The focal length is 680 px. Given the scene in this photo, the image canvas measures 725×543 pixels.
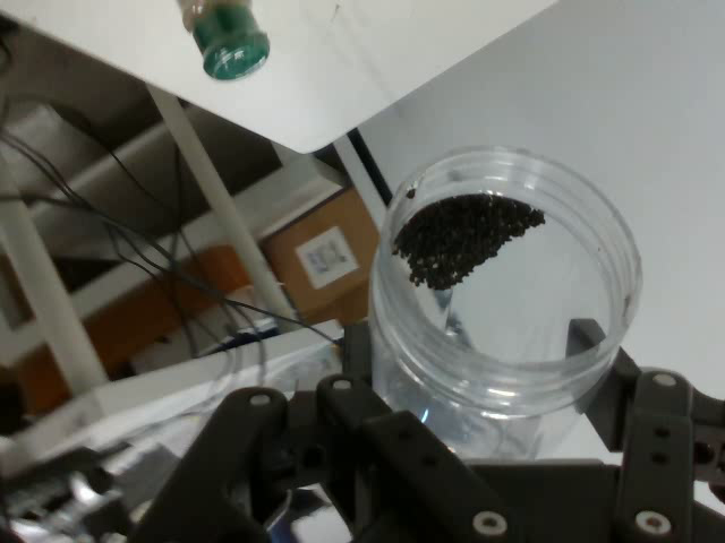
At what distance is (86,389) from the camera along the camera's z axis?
2.421 ft

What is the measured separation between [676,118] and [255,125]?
26.20 inches

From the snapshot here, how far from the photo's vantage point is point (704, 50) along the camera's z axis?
99.6 centimetres

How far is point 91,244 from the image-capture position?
155.6 centimetres

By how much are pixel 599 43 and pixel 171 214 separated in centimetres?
97.0

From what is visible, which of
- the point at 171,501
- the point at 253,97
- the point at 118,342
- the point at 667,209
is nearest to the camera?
the point at 171,501

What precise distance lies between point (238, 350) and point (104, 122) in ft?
2.718

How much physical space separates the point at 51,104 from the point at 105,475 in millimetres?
762

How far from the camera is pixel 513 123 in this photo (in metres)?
1.095

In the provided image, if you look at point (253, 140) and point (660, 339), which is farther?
point (253, 140)

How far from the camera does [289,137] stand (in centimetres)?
75.6

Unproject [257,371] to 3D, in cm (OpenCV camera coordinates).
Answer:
(-15.4, 14.8, 99.9)

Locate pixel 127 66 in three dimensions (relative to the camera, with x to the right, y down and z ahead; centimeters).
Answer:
(-16.8, -14.7, 49.4)

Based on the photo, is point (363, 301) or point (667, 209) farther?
point (363, 301)

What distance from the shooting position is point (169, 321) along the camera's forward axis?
128.6 centimetres

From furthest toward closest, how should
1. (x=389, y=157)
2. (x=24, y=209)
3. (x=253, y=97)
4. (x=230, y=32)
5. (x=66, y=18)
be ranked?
(x=389, y=157), (x=24, y=209), (x=253, y=97), (x=66, y=18), (x=230, y=32)

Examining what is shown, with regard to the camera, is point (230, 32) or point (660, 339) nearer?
point (230, 32)

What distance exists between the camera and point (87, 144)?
150.9 cm

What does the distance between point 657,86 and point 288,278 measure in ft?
2.452

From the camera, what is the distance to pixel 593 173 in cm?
107.0

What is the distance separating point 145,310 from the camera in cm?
129.9

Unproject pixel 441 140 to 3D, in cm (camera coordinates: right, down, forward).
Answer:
(12.9, -21.5, 113.3)

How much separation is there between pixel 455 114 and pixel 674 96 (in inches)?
12.73
